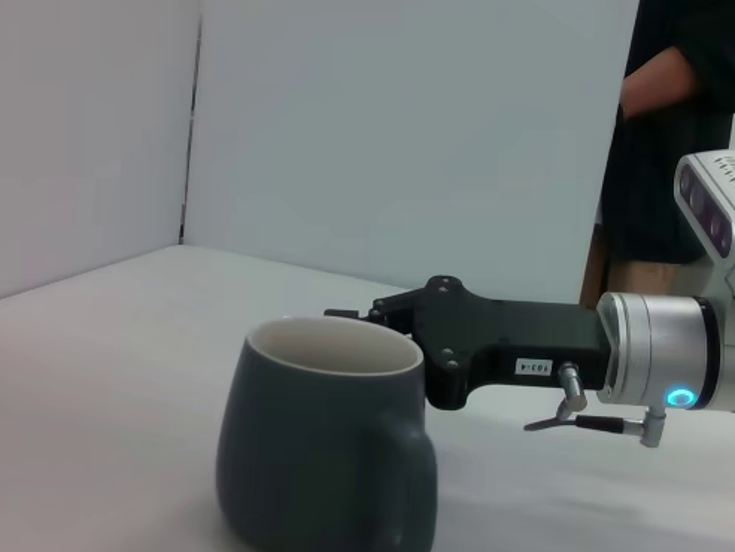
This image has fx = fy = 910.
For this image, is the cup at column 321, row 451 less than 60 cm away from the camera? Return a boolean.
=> True
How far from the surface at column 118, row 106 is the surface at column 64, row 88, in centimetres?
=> About 7.2 cm
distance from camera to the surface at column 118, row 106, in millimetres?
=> About 747 mm
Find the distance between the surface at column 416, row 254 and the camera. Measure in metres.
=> About 0.836 m
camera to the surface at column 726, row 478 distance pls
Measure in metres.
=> About 0.532 m
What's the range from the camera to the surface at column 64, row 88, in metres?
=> About 0.678 m
